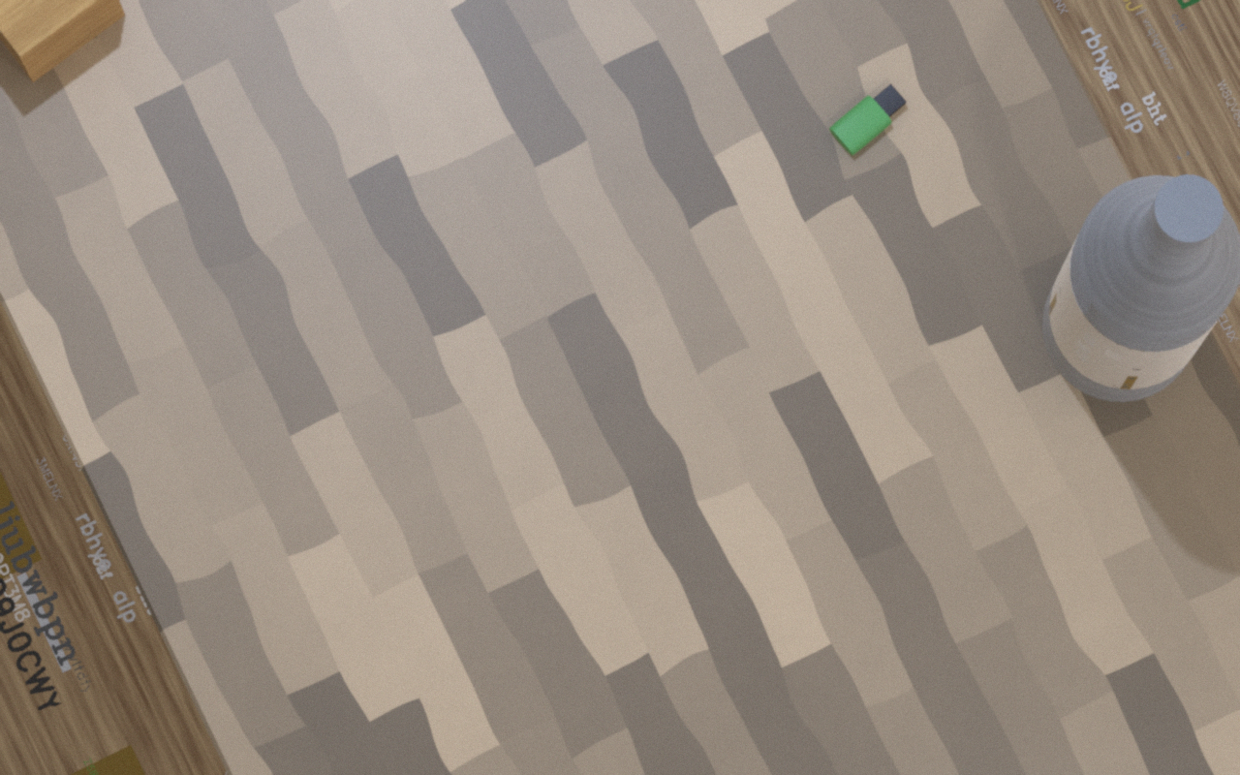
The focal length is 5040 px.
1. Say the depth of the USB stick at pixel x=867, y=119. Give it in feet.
8.2
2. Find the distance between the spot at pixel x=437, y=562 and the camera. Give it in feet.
8.1
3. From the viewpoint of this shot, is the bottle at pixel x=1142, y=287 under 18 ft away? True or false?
true
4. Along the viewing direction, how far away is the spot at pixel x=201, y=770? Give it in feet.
10.9
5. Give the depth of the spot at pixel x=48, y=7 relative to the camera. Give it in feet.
8.0
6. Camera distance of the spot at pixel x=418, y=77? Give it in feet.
8.2
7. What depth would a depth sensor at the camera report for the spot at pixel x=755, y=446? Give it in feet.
8.1
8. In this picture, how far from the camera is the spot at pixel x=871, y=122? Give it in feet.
8.2
